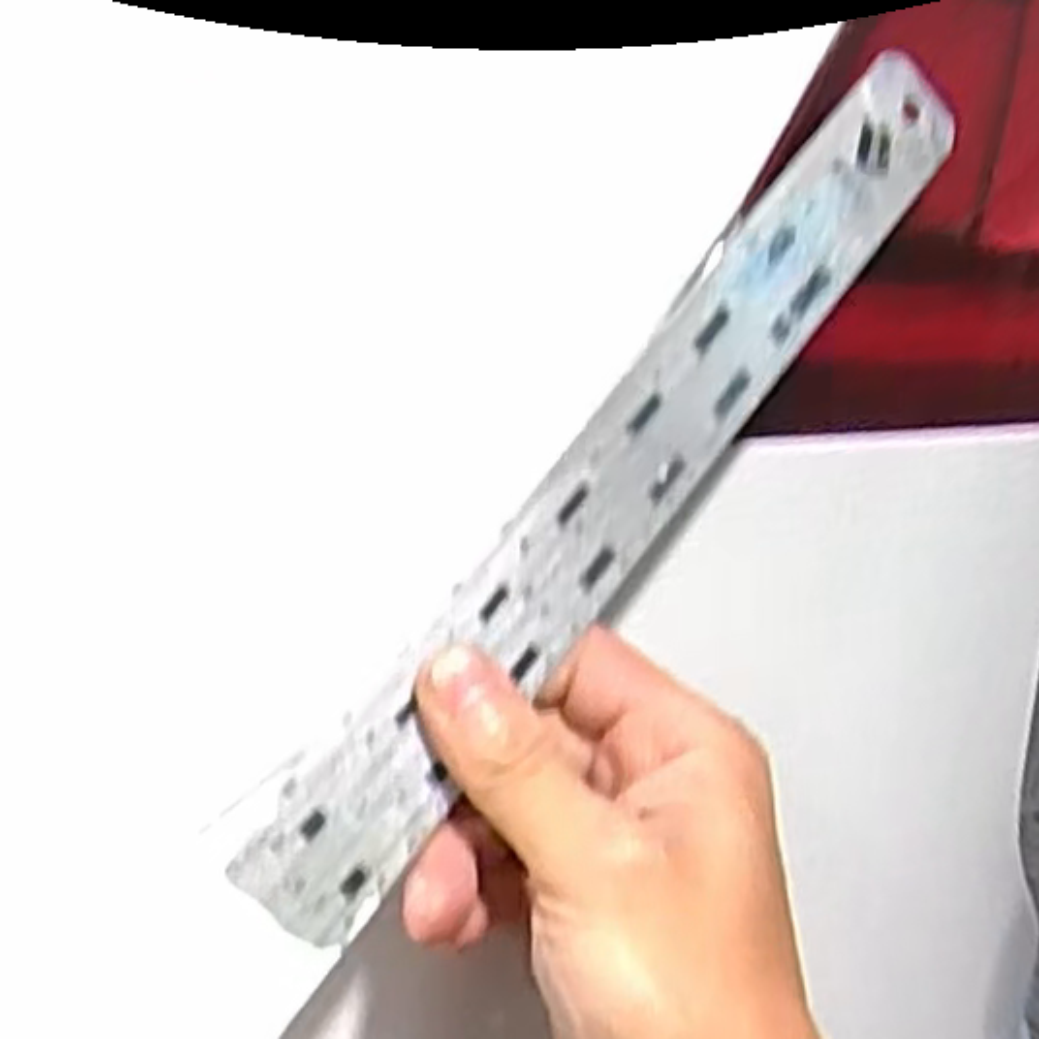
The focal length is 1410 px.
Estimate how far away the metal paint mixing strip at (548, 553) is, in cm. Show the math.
Endpoints: (916, 67), (268, 916)
Physical size ≈ 25.3 cm
Size in pixels = √((916 − 268)² + (916 − 67)²) = 1068 px
Depth = focal length × physical size / size in pixels = 1410 × 25.3 / 1068 = 33.4 cm
